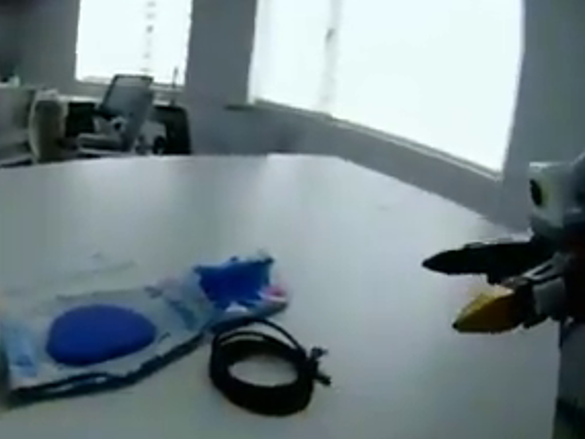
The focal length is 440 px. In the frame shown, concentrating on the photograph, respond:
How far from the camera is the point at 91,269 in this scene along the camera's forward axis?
494 mm

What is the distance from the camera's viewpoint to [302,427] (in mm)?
332

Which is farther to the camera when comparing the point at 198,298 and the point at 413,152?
the point at 413,152

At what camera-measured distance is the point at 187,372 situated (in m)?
0.361

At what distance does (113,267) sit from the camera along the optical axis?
0.510m

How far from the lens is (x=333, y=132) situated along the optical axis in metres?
2.508

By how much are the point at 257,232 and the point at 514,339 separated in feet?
1.449

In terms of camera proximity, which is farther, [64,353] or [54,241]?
[54,241]

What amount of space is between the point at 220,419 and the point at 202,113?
9.682 feet

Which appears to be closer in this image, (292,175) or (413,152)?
(292,175)

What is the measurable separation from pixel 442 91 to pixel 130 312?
2.117 meters

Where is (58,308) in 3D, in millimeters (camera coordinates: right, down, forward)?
(-239, 91, 395)

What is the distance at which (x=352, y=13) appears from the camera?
7.728ft

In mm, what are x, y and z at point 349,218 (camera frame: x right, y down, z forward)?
(118, -4, 884)

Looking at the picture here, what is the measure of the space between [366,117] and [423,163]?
1.418 feet

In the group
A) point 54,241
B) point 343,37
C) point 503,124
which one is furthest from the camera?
point 343,37

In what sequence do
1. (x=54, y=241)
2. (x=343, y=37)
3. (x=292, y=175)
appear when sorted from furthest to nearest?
1. (x=343, y=37)
2. (x=292, y=175)
3. (x=54, y=241)

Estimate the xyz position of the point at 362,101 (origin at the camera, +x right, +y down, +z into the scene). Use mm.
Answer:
(429, -669, 2430)

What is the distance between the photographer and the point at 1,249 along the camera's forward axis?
49.0 cm

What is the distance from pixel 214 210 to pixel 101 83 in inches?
138.29

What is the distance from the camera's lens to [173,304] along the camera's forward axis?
17.56 inches

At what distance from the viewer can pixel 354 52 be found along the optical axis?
2.401 m

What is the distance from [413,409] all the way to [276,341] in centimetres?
15.7
